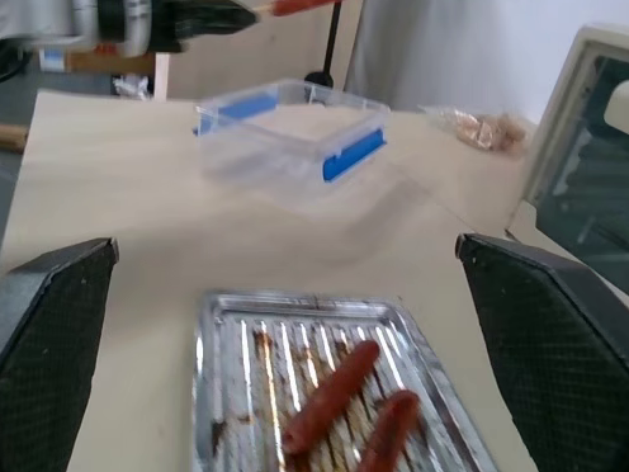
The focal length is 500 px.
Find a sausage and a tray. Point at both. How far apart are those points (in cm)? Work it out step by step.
Sausage: pixel (308, 425), depth ≈ 23.4 cm
Tray: pixel (266, 345), depth ≈ 29.5 cm
Difference across the image ≈ 3.0 cm
Depth difference = 29.5 − 23.4 = 6.1 cm
Total distance = √(difference across the image² + depth difference²) = √(3.0² + 6.1²) = 6.8 cm
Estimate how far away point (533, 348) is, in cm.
7.5
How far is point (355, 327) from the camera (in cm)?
32.1
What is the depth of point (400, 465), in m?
0.235
